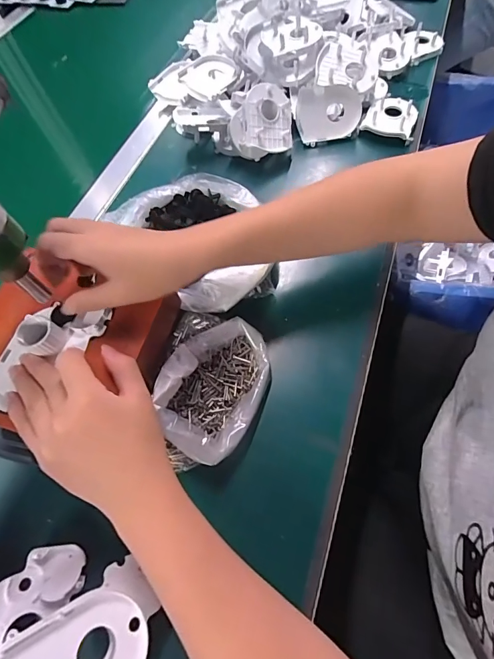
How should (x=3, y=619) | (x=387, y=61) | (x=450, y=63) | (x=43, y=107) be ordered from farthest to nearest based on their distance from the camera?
(x=450, y=63) → (x=43, y=107) → (x=387, y=61) → (x=3, y=619)

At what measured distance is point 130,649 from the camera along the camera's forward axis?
28.2 cm

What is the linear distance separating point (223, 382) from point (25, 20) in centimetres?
82.9

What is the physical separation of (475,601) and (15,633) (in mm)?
277

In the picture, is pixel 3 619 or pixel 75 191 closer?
pixel 3 619

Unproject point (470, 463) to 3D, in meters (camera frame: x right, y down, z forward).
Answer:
(0.163, 0.095, 0.284)

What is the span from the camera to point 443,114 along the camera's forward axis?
2.486 ft

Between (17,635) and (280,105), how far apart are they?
20.89 inches

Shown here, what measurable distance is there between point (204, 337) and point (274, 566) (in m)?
0.19

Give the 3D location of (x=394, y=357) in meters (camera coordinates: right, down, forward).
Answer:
(0.207, 0.036, 0.532)

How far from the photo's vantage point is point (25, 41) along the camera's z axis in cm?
71.0

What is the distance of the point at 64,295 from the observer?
33.4cm

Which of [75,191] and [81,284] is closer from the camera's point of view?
[81,284]

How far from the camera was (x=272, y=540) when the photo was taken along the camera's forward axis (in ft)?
1.05

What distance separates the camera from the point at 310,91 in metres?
0.44

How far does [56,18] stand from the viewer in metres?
0.69

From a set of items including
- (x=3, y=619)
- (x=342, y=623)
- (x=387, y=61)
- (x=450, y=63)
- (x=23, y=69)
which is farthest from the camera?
(x=450, y=63)

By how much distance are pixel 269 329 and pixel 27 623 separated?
27.1 cm

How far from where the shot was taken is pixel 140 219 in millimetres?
427

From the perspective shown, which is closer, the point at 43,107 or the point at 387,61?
the point at 387,61

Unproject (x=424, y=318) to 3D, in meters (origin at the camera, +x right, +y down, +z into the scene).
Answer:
(0.257, -0.019, 0.543)

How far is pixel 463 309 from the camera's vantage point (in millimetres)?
535

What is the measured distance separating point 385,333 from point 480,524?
0.33 metres
